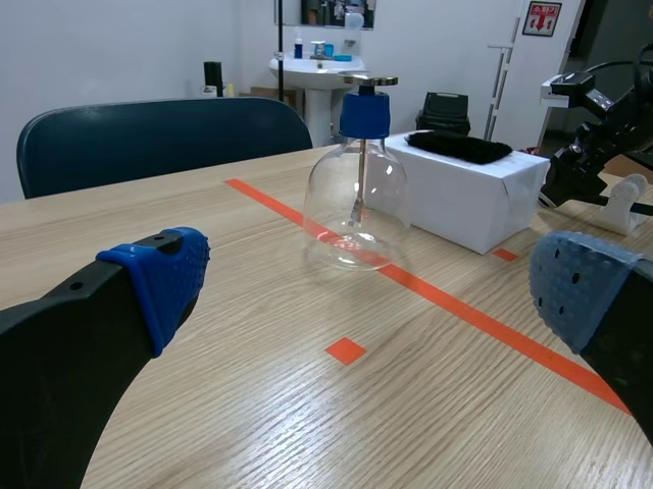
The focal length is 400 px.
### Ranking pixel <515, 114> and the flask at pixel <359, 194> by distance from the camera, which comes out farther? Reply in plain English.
Pixel <515, 114>.

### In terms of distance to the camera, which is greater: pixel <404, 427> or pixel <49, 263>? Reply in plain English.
That's pixel <49, 263>.

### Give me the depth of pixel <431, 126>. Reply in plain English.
I'd say 2.54 m.

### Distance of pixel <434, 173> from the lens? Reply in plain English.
I'd say 0.40 m.

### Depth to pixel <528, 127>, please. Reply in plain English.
Somewhere near 2.73 m.

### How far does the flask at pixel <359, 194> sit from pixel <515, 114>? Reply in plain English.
About 2.82 m, straight-line.

